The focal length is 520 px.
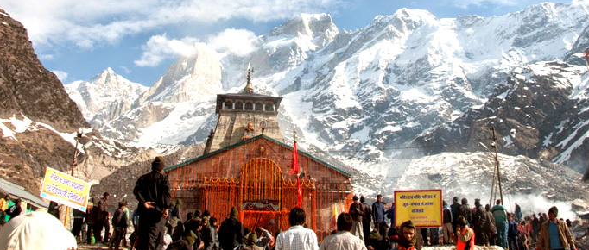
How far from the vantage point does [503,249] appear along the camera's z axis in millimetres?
16944

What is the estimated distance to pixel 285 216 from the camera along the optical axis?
23.3 metres

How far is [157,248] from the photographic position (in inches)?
408

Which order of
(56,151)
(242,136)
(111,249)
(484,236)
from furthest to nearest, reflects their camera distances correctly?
(56,151) → (242,136) → (484,236) → (111,249)

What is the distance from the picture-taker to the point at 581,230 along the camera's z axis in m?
30.8

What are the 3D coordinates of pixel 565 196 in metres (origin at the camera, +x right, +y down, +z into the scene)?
(39.82, 10.61, 76.34)

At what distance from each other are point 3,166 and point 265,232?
159ft

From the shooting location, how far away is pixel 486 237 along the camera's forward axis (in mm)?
17350

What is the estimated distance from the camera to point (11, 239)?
11.0 ft

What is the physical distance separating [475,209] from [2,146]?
192 ft

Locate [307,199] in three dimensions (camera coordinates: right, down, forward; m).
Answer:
(0.58, 3.49, 24.21)

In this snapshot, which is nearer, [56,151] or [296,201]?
[296,201]

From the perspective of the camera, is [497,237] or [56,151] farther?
[56,151]

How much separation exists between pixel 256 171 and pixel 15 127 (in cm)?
5939

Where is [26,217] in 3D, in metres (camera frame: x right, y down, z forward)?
(-1.76, 0.61, 3.39)

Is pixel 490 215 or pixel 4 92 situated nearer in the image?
pixel 490 215

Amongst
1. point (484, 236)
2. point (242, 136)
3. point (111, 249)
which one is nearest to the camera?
point (111, 249)

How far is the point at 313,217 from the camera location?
2384cm

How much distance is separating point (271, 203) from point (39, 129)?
62.5m

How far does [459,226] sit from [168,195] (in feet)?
18.9

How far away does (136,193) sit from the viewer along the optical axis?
9945 mm

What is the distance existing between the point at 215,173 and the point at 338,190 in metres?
5.91

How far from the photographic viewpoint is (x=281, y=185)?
948 inches
